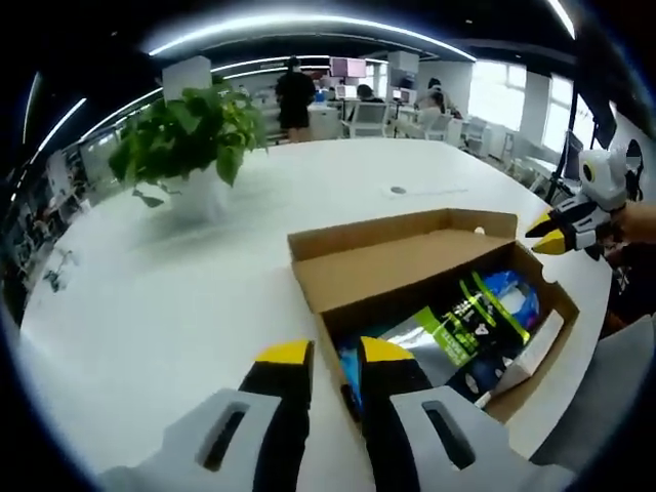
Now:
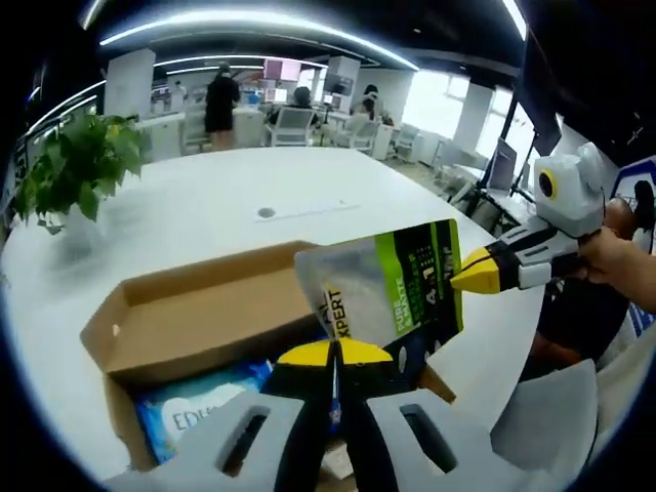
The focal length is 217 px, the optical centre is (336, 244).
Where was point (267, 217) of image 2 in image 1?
[401, 194]
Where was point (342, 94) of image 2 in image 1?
[410, 89]
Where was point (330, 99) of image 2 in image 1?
[399, 94]
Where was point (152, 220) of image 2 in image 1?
[280, 193]
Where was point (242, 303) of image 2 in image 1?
[415, 255]
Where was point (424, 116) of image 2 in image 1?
[489, 108]
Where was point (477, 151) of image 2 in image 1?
[543, 143]
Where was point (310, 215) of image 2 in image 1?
[434, 194]
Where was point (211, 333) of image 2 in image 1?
[398, 278]
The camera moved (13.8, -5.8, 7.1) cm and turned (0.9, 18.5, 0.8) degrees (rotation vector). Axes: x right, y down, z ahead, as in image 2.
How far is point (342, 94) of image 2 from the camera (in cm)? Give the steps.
In image 1: (410, 89)
Lens distortion: too large to triangulate
Estimated depth ≈ 318.9 cm
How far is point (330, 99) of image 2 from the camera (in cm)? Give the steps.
In image 1: (399, 94)
Lens distortion: too large to triangulate
Estimated depth ≈ 314.6 cm
